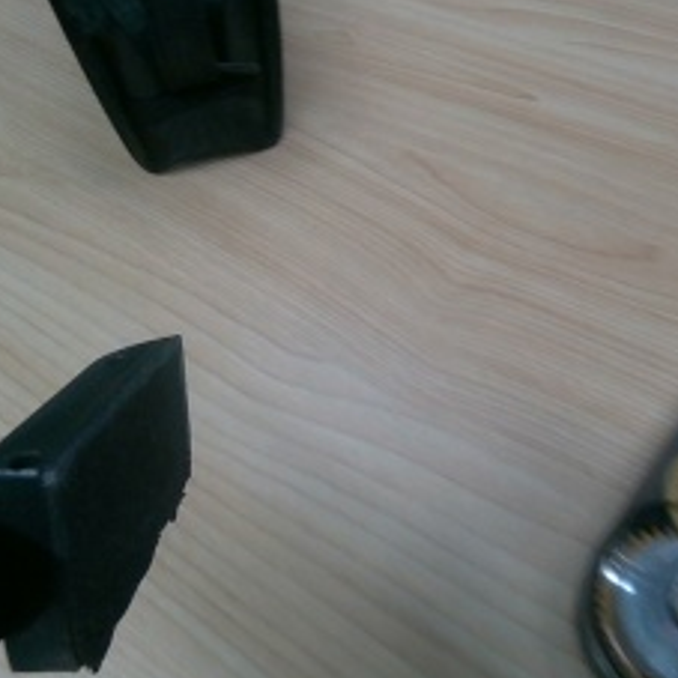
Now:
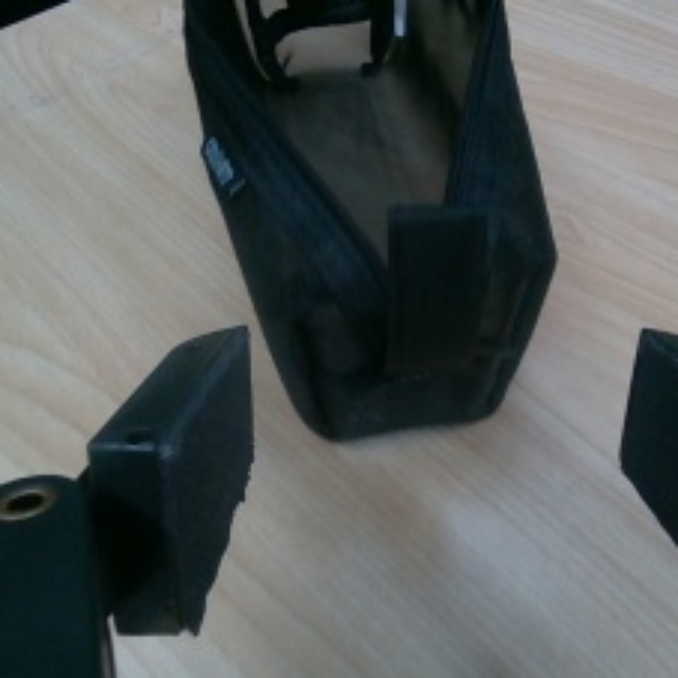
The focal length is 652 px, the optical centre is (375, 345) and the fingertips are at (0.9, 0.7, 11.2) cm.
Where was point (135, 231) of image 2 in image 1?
[6, 75]
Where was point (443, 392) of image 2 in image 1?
[228, 125]
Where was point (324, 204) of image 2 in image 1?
out of view
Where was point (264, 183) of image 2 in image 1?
out of view
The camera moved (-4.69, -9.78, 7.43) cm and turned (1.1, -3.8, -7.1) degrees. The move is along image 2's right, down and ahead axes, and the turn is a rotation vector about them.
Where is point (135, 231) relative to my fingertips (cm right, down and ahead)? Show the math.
Same point in image 1: (6, 75)
Lens distortion: small
With the camera's turn undone = (6, 75) rotated by (-1.1, 3.8, 7.1) degrees = (97, 59)
Parallax in y = 59 - 231 = -172 px
Pixels from centre = 59 - 345 = -286 px
Depth = (focal length × move down - pixels from centre × move ahead) / parallax = (652 × (-9.78) - (-286) × 7.43) / (-172) = (-6376.56 - (-2124.98)) / (-172) = -4251.58 / (-172) = 24.7 cm
Right of the camera = (x - centre x) × depth / focal length = (135 - 375) × 24.7 / 652 = -9.1 cm
Down from the camera = (y - centre y) × depth / focal length = (231 - 345) × 24.7 / 652 = -4.3 cm
Offset = (right, down, depth) - fingertips = (-9.1, -4.3, 24.7) - (0.9, 0.7, 11.2) = (-10.0, -5.0, 13.5) cm
Would closing now pinch that exact spot? no
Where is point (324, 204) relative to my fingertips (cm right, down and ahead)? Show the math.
Same point in image 1: out of view, so can't triangulate
Estimated depth ≈ 14.3 cm
Right of the camera = (x - centre x) × depth / focal length = (324 - 375) × 14.3 / 652 = -1.1 cm
Down from the camera = (y - centre y) × depth / focal length = (204 - 345) × 14.3 / 652 = -3.1 cm
Offset = (right, down, depth) - fingertips = (-1.1, -3.1, 14.3) - (0.9, 0.7, 11.2) = (-2.0, -3.8, 3.1) cm
Would closing now pinch that exact spot? no
